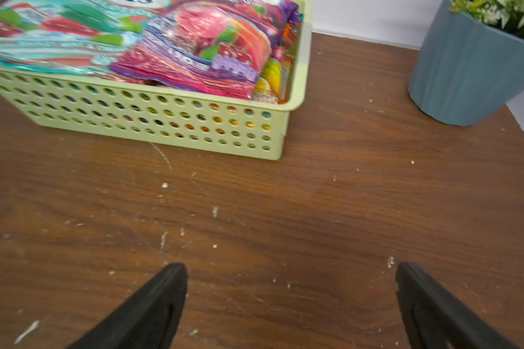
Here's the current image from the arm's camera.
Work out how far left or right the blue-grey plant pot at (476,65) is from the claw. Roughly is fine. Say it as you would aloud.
Right twenty-one centimetres
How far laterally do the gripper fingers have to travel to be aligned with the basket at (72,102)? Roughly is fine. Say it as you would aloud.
Left twenty centimetres
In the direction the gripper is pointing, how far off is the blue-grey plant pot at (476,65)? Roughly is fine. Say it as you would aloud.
Twenty centimetres
